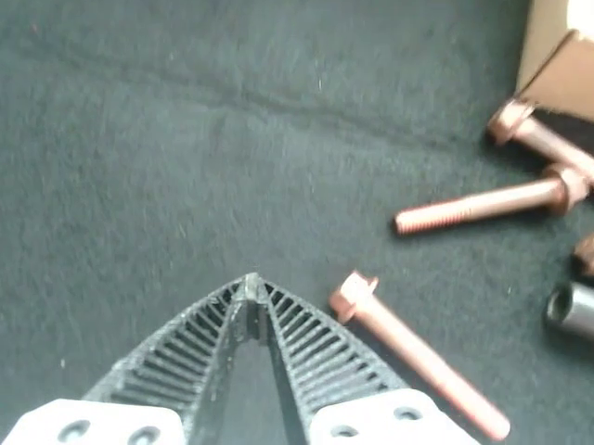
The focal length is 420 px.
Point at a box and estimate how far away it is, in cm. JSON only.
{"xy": [557, 55], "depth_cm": 15.1}
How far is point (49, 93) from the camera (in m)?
0.179
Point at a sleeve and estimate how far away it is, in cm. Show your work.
Pixel: (575, 311)
Edges: (568, 283), (568, 332)
Apparent span = 332 − 283 = 49 px
Actual span ≈ 1.7 cm
Distance = focal length × actual span / apparent span = 420 × 1.7 / 49 = 14.6 cm
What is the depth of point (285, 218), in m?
0.162
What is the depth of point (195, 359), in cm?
9.3
